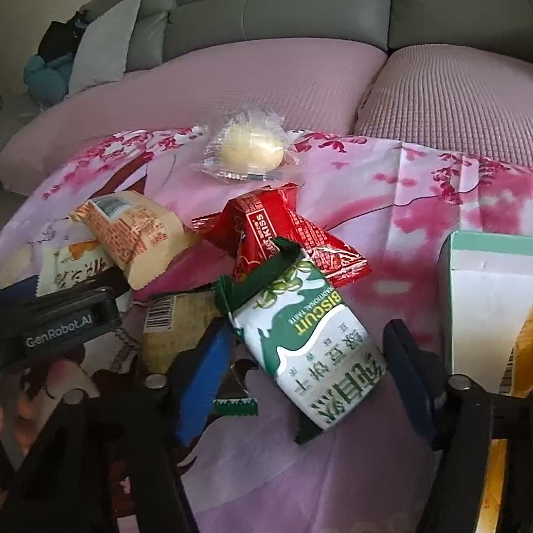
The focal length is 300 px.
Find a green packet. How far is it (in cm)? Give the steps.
Pixel: (297, 327)
Opposite edges: (259, 364), (344, 302)
Apparent size = √((344 - 259)² + (364 - 302)²) = 105 px
Real size ≈ 3.9 cm
Depth = focal length · real size / apparent size = 300 · 3.9 / 105 = 11.1 cm
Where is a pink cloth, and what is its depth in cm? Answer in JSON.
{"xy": [313, 81], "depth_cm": 42.0}
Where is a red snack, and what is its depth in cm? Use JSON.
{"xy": [251, 220], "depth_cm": 13.8}
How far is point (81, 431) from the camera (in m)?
0.05
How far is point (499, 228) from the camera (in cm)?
17.0
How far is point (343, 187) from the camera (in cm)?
21.2
